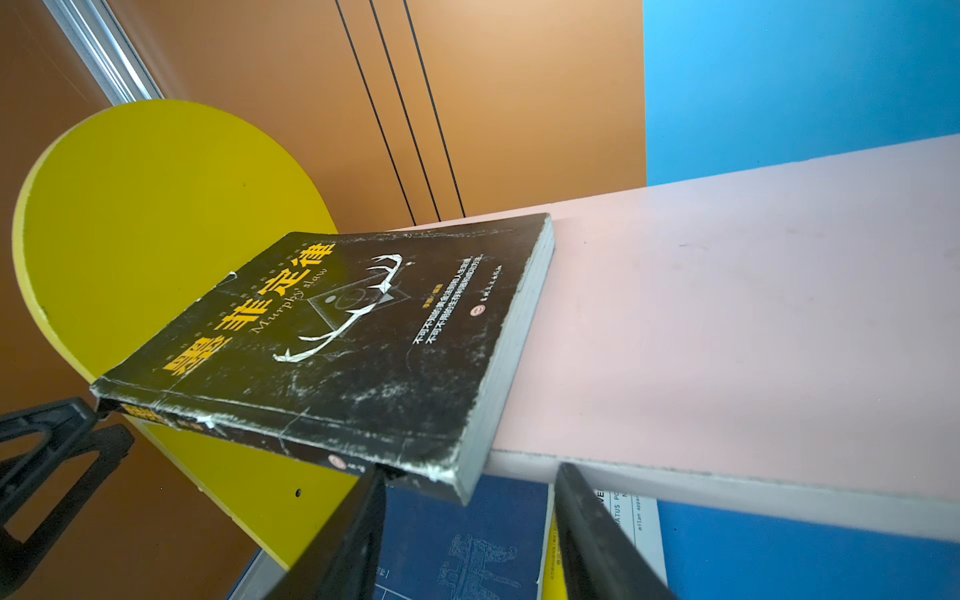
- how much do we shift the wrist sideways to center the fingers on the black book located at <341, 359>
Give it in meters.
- Should be 0.046m left.
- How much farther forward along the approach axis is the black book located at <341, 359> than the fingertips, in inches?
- Still 1.6in.
